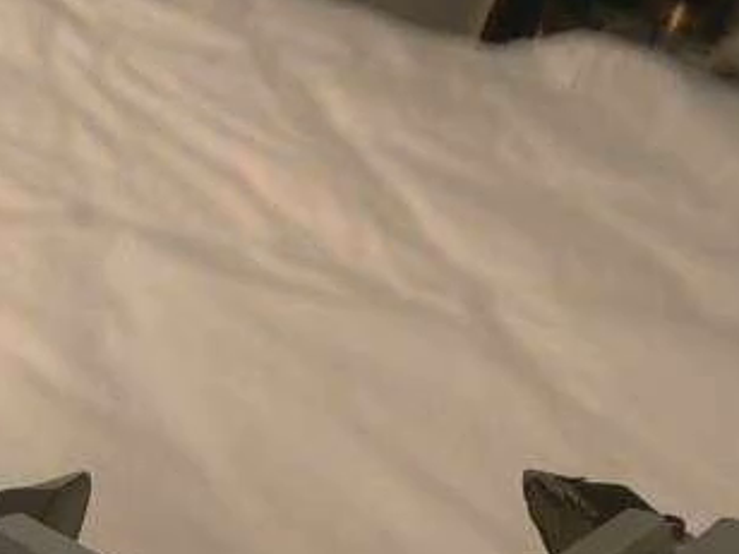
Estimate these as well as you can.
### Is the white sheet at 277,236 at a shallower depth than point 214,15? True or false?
True.

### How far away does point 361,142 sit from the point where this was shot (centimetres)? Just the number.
98.4

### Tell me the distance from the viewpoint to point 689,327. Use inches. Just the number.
32.6

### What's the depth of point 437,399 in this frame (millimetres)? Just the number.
581

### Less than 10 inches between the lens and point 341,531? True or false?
False.

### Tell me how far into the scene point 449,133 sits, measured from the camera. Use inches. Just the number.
44.1

